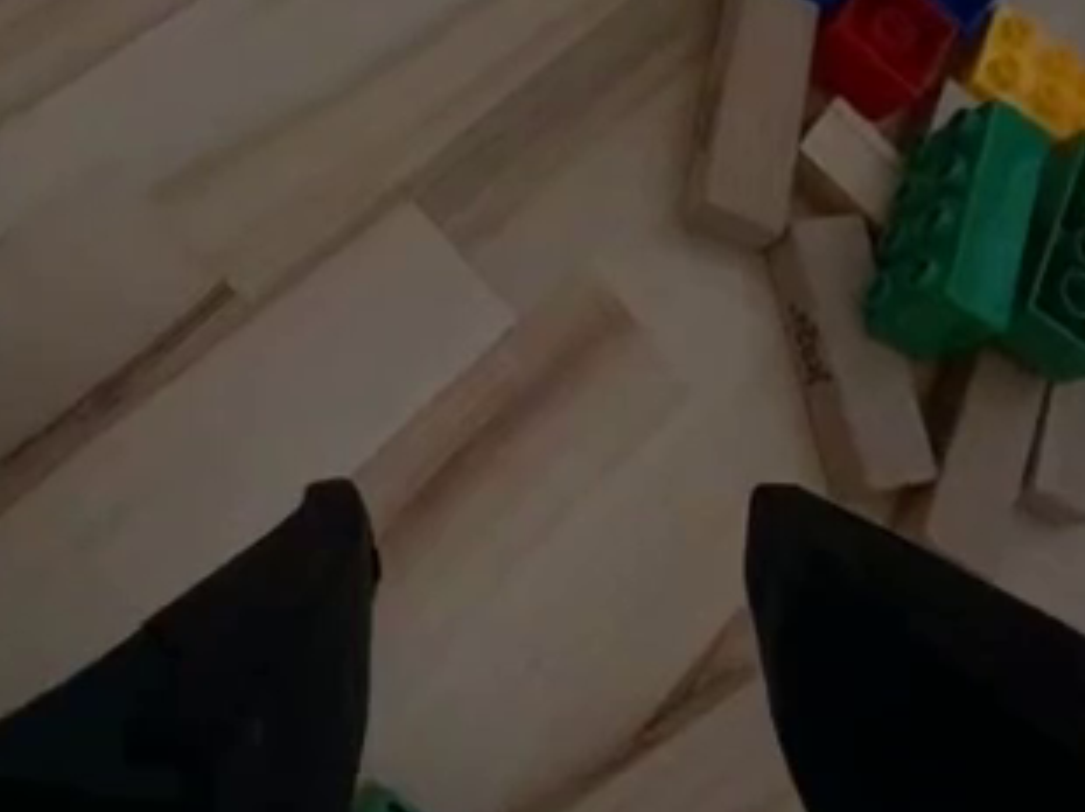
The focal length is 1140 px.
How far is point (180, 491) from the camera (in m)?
0.25
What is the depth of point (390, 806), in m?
0.23
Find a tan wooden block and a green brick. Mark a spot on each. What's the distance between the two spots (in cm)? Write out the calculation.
Tan wooden block: at (761, 61), depth ~ 31.7 cm
Green brick: at (939, 299), depth ~ 28.1 cm
Offset across the image ~ 7.7 cm
Depth offset = 31.7 - 28.1 = 3.6 cm
Distance = sqrt(offset across the image**2 + depth offset**2) = sqrt(7.7**2 + 3.6**2) = 8.5 cm
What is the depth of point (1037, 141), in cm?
30.0
